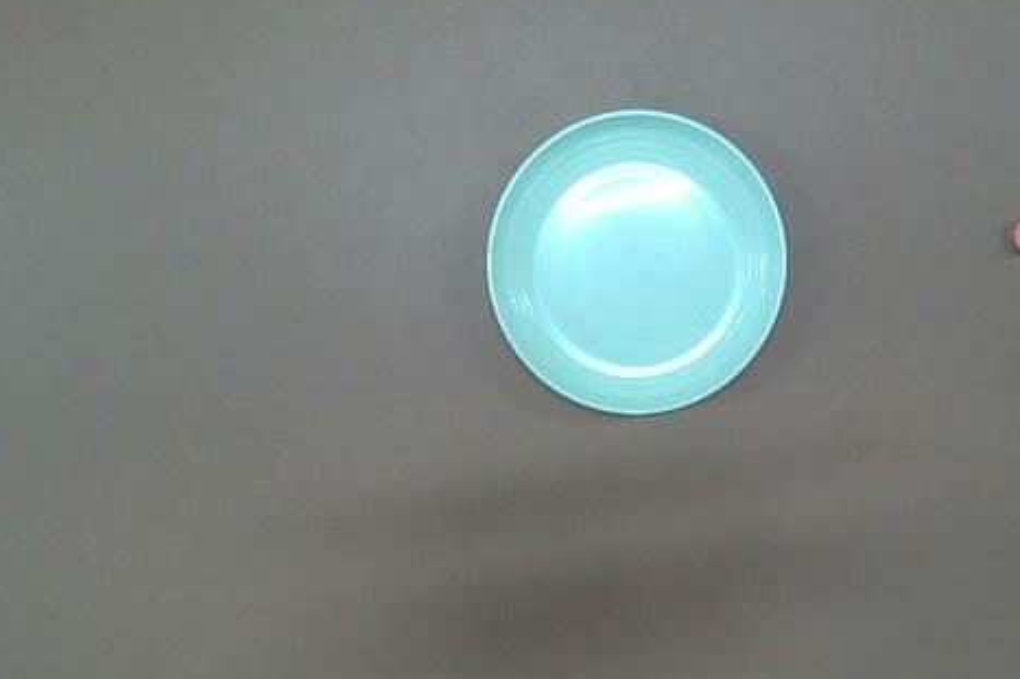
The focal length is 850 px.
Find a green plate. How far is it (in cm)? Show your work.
Location: (636, 241)
Endpoints: (636, 110), (636, 413)
Apparent size = 413 − 110 = 303 px
True size ≈ 19.9 cm
Distance from the camera = focal length × true size / apparent size = 850 × 19.9 / 303 = 55.8 cm
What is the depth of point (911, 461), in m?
0.613
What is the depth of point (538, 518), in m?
0.617
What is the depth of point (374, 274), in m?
0.582
